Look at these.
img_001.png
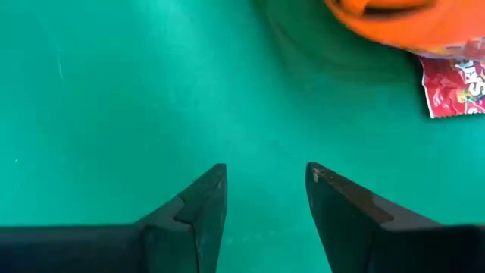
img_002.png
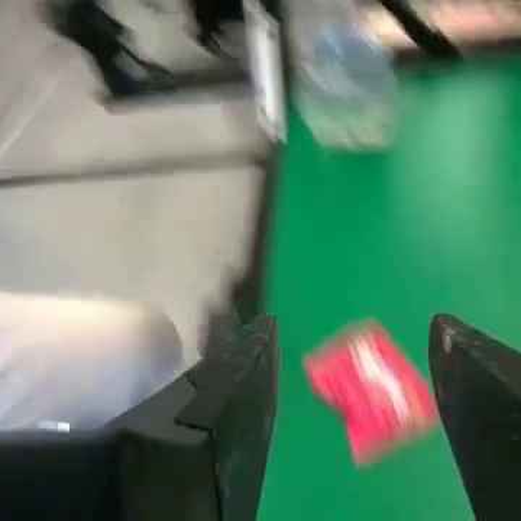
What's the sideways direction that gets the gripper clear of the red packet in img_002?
Left

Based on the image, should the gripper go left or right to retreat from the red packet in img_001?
Left

